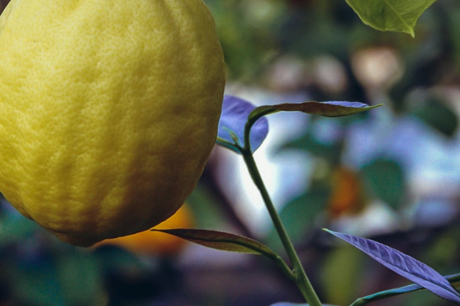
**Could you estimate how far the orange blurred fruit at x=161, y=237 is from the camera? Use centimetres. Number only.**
86.1

